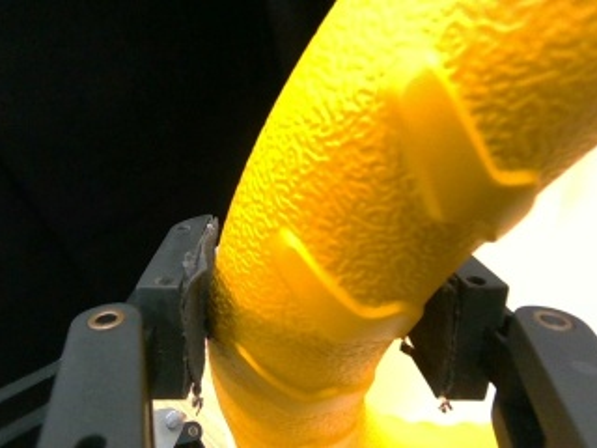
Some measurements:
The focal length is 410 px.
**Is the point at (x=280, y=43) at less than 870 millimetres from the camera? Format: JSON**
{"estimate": false}

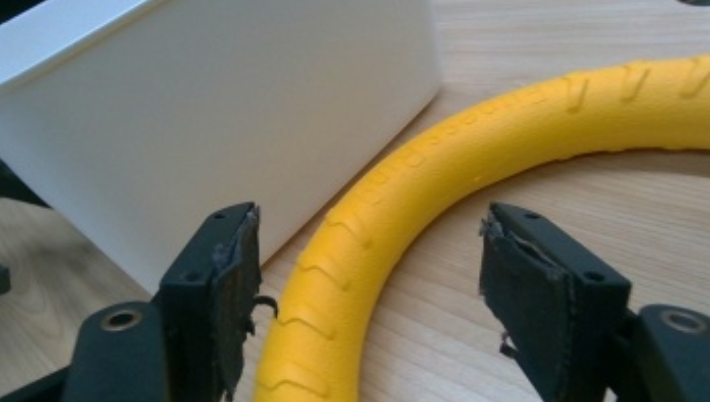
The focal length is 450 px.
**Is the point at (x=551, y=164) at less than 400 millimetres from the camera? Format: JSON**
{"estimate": true}

